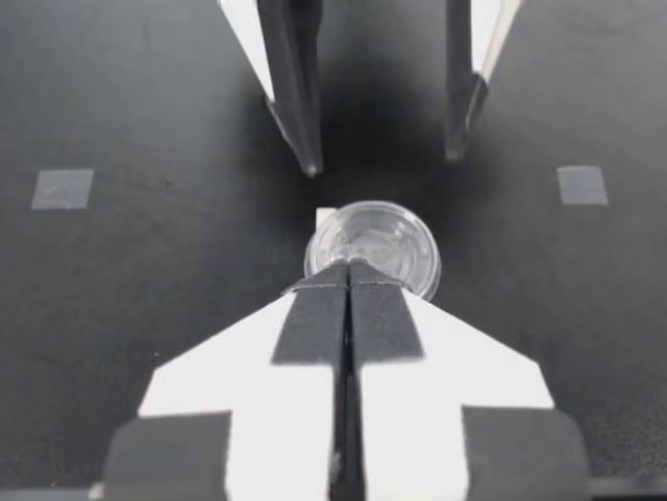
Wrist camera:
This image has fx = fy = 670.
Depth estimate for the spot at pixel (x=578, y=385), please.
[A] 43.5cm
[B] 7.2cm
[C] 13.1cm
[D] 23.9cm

D

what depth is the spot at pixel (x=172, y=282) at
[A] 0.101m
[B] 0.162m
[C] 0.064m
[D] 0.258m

D

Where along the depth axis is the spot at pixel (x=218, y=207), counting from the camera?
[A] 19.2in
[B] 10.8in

B

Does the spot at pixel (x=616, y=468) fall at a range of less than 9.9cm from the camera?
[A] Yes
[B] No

B

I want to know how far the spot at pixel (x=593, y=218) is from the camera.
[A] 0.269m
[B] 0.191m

A

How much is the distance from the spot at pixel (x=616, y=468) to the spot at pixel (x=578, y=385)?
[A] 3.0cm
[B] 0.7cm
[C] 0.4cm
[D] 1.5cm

A

